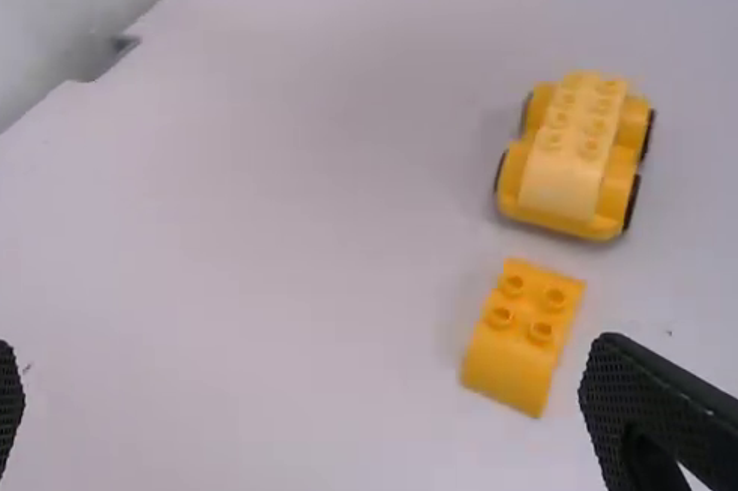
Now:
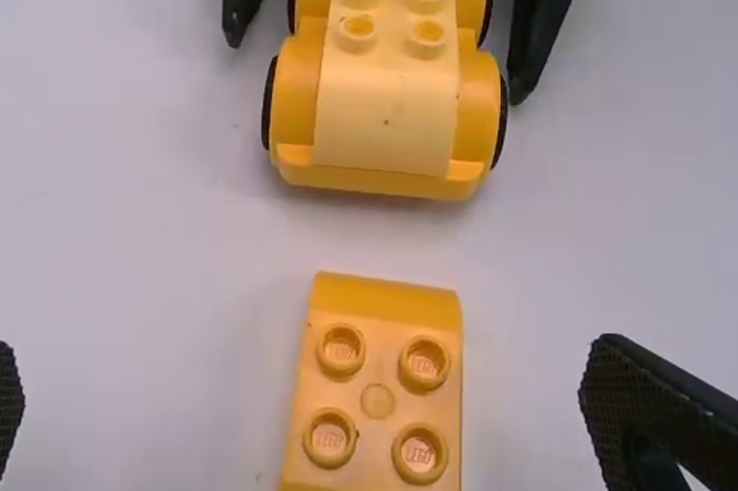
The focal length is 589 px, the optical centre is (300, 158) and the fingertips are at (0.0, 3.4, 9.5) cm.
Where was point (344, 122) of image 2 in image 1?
[536, 187]
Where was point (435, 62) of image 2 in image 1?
[592, 162]
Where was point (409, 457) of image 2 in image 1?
[536, 332]
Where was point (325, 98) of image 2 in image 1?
[527, 174]
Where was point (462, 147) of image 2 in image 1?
[601, 209]
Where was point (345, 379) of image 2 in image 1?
[513, 298]
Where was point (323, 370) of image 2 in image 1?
[503, 293]
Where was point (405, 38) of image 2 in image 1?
[578, 148]
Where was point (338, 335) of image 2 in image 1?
[514, 280]
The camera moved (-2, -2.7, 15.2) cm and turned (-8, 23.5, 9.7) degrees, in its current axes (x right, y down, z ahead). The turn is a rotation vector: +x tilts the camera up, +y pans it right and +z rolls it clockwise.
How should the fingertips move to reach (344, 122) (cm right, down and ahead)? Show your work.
In image 1: (536, 187)
Lens distortion: small
With the camera's turn undone = (536, 187) rotated by (8, -23.5, -9.7) degrees = (279, 87)
Shift in x = 279 − 344 = -65 px
Pixels from centre = 279 − 300 = -21 px
Depth = (focal length × move right − pixels from centre × move ahead) ÷ shift = (589 × (-2) − (-21) × 15.2) ÷ (-65) = (-1178 − (-319.2)) ÷ (-65) = -858.8 ÷ (-65) = 13.2 cm
Right of the camera = (x − centre x) × depth ÷ focal length = (344 − 300) × 13.2 ÷ 589 = 1.0 cm
Down from the camera = (y − centre y) × depth ÷ focal length = (122 − 158) × 13.2 ÷ 589 = -0.8 cm
From the fingertips = (right, down, depth) − fingertips = (1.0, -0.8, 13.2) − (0.0, 3.4, 9.5) = (1.0, -4.2, 3.7) cm
Would closing now pinch that exact spot? no
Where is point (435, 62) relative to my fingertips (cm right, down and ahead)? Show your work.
In image 1: (592, 162)
Lens distortion: small
With the camera's turn undone = (592, 162) rotated by (8, -23.5, -9.7) degrees = (322, 57)
Shift in x = 322 − 435 = -113 px
Pixels from centre = 322 − 300 = 22 px
Depth = (focal length × move right − pixels from centre × move ahead) ÷ shift = (589 × (-2) − 22 × 15.2) ÷ (-113) = (-1178 − 334.4) ÷ (-113) = -1512.4 ÷ (-113) = 13.4 cm
Right of the camera = (x − centre x) × depth ÷ focal length = (435 − 300) × 13.4 ÷ 589 = 3.1 cm
Down from the camera = (y − centre y) × depth ÷ focal length = (62 − 158) × 13.4 ÷ 589 = -2.2 cm
From the fingertips = (right, down, depth) − fingertips = (3.1, -2.2, 13.4) − (0.0, 3.4, 9.5) = (3.1, -5.6, 3.9) cm
Would closing now pinch that exact spot? no
